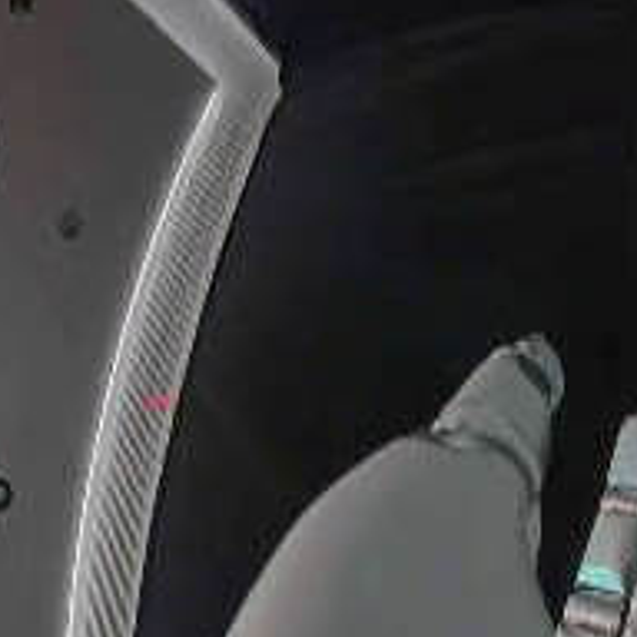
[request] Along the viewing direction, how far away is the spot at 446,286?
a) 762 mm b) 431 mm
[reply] a
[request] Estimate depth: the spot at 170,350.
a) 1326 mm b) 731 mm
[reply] a
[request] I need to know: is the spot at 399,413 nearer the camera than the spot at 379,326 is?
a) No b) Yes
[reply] b
